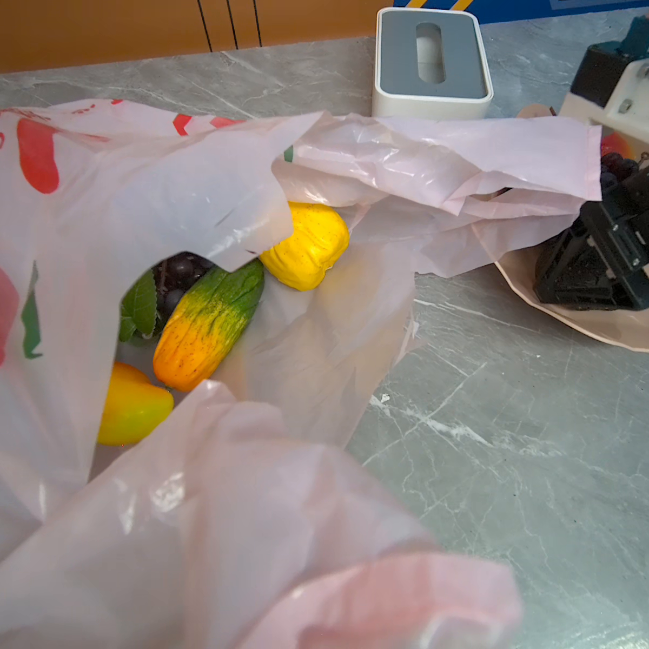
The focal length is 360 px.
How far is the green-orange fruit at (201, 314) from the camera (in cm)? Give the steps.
Real size ≈ 4.8 cm
Edges: (180, 300), (237, 340)
Size in pixels = sqrt((237 - 180)^2 + (340 - 300)^2) = 70 px
Depth = focal length * real size / size in pixels = 360 * 4.8 / 70 = 24.7 cm
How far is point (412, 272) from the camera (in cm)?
33.5
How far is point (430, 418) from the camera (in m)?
0.282
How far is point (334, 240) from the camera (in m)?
0.285
